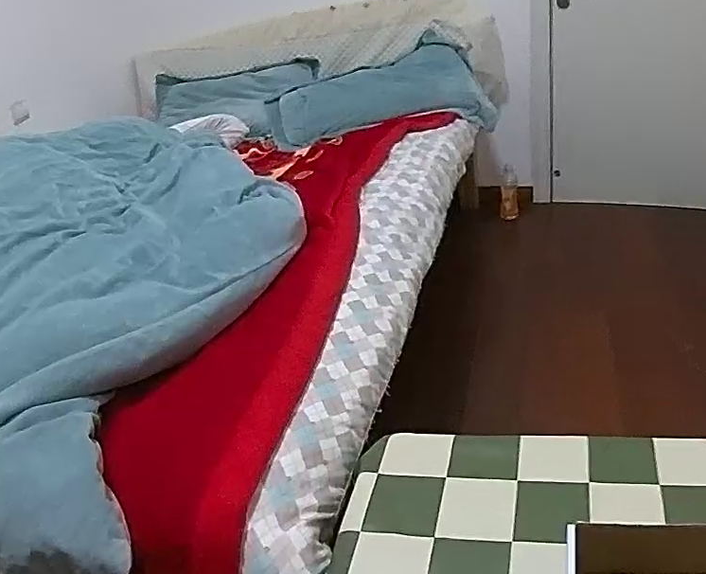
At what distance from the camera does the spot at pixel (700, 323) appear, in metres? 1.492 m
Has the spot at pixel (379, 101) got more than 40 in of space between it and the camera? Yes
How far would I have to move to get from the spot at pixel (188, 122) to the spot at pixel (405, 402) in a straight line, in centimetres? 140.3 cm
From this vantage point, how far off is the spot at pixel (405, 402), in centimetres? 141.1 cm
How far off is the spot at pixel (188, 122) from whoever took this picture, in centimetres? 212.4 cm
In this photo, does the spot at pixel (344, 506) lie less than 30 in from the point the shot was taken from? Yes
